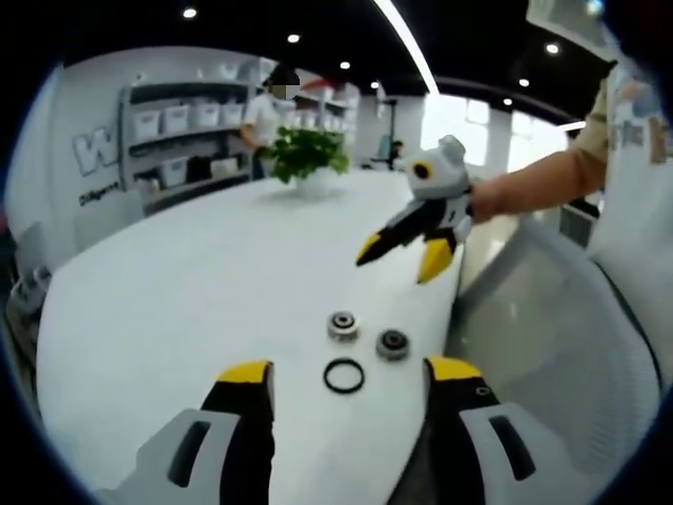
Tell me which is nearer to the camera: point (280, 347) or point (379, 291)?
point (280, 347)

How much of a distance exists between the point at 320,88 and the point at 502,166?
3884 mm

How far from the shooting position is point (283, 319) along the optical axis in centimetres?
30.7

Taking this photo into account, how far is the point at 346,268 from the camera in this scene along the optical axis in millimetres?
428

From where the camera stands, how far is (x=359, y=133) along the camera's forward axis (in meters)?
4.335

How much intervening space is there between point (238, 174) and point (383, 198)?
201.8 cm

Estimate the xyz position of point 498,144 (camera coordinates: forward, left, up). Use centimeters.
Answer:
(343.0, -326.5, 242.4)

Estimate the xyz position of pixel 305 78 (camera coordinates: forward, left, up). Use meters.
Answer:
(2.819, 0.648, 3.045)

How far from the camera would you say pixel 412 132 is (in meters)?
4.158

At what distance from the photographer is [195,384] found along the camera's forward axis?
193 mm

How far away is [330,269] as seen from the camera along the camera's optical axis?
42.4 centimetres

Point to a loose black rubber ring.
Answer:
[344, 375]

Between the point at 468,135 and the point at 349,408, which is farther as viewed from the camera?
the point at 468,135

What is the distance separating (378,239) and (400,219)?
0.041 metres

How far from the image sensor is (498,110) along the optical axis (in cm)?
309.5

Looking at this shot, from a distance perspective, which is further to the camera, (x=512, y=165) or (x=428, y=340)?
(x=512, y=165)

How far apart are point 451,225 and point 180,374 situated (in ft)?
1.216

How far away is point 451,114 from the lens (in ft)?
11.890
